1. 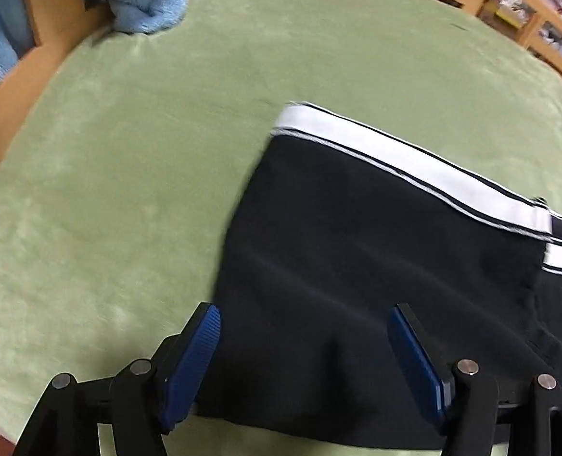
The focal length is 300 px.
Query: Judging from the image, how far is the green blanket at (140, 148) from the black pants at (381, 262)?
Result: About 23.6 cm apart.
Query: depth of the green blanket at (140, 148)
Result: Roughly 25.3 cm from the viewpoint.
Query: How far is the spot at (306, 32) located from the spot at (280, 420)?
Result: About 50.1 cm apart.
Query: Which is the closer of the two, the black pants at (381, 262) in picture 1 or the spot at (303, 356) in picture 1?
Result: The spot at (303, 356) in picture 1, by the look of it.
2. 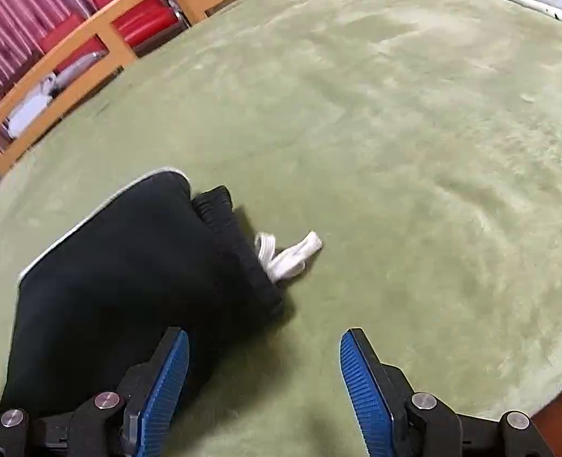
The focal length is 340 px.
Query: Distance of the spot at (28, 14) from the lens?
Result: Approximately 144.3 cm.
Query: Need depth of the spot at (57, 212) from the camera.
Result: Approximately 54.8 cm.
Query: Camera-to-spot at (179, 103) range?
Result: 58.2 cm, roughly.
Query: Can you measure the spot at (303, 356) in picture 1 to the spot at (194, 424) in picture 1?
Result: It comes to 8.7 cm.
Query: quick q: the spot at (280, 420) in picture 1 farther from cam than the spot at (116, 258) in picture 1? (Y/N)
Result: N
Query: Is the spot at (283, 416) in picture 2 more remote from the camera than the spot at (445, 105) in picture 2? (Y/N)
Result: N
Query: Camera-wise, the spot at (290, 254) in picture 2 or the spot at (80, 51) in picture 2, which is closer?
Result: The spot at (290, 254) in picture 2 is closest.
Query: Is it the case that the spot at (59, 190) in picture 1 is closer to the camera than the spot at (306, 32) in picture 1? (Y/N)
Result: Y
